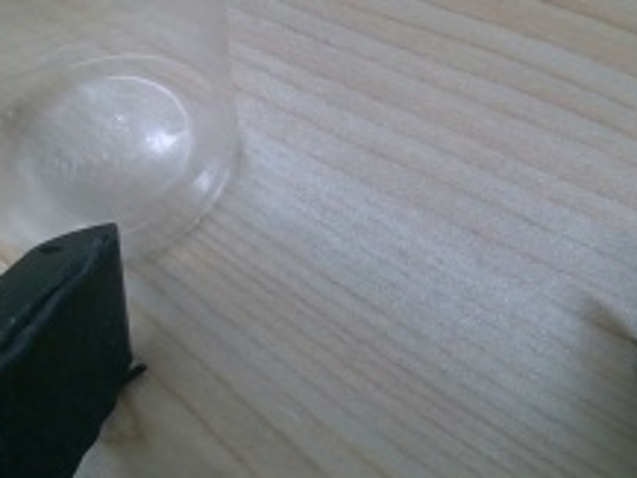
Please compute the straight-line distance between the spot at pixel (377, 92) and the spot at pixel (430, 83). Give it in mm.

~11 millimeters.

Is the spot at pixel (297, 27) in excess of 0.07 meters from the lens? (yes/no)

Yes.

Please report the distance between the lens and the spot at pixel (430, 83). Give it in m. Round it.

~0.13 meters.

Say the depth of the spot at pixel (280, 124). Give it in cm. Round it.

~12 centimeters.

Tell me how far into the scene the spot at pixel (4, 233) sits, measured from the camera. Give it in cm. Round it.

~11 centimeters.

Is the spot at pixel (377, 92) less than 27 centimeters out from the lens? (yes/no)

Yes.

